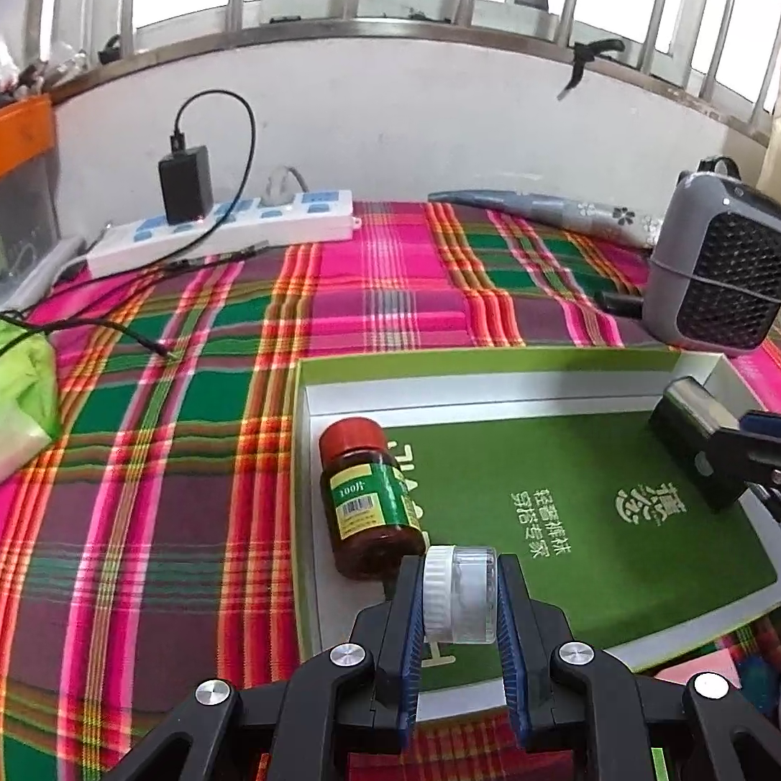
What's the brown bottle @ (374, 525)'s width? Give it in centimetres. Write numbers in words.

three centimetres

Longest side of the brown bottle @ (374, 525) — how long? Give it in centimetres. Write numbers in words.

six centimetres

